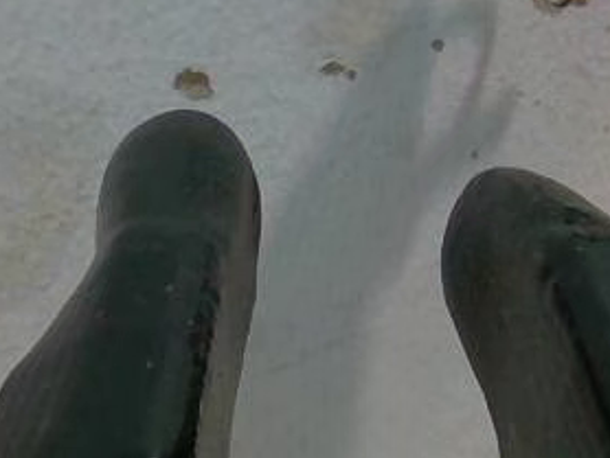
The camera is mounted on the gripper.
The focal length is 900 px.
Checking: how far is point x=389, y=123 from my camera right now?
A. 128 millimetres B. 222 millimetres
B.
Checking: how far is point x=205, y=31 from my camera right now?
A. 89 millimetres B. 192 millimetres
B.
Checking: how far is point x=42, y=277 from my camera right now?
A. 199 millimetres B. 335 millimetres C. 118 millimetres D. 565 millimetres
A.
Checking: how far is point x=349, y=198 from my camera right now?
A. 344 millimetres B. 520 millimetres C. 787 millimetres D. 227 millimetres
D.
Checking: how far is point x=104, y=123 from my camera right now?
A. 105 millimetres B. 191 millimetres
B.
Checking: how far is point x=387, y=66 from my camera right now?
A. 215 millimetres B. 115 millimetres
A.
